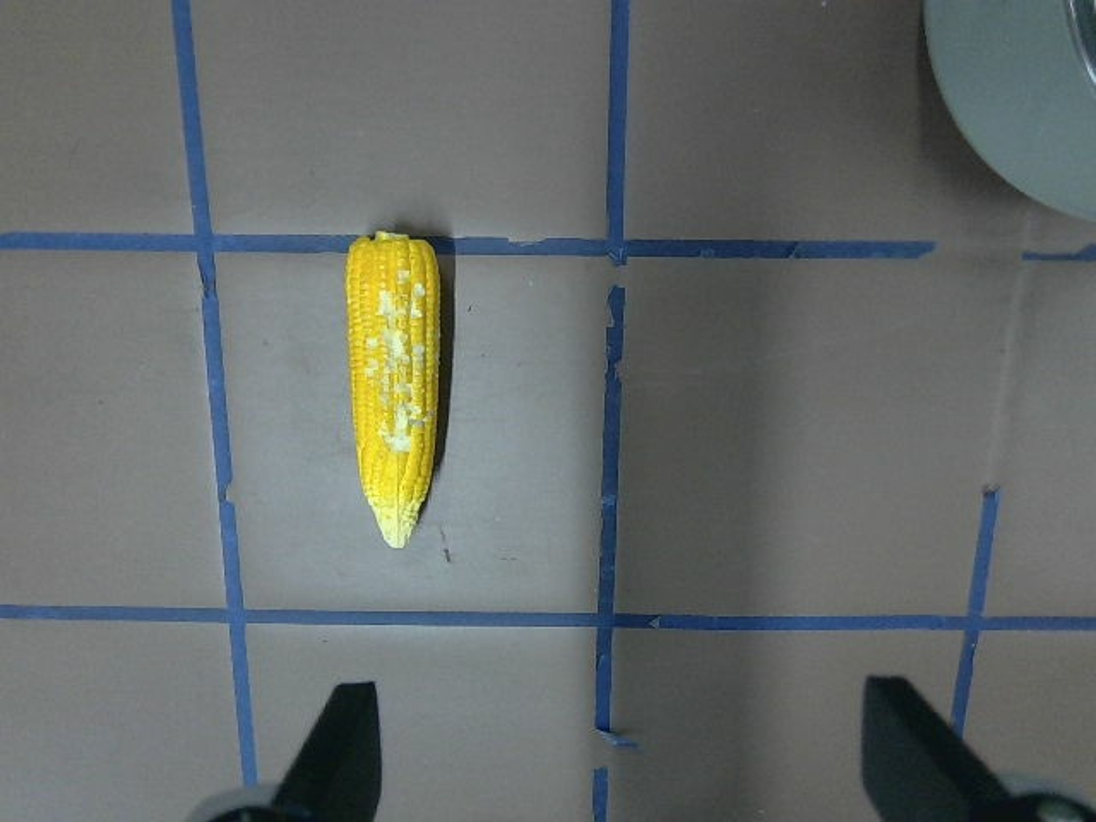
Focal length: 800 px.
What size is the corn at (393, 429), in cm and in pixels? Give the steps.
Physical size ~ 18.5 cm
Opposite edges: (393, 235), (393, 547)
Size in pixels = 547 - 235 = 312 px
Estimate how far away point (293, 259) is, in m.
0.469
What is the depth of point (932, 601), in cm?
52.4
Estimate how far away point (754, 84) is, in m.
0.442
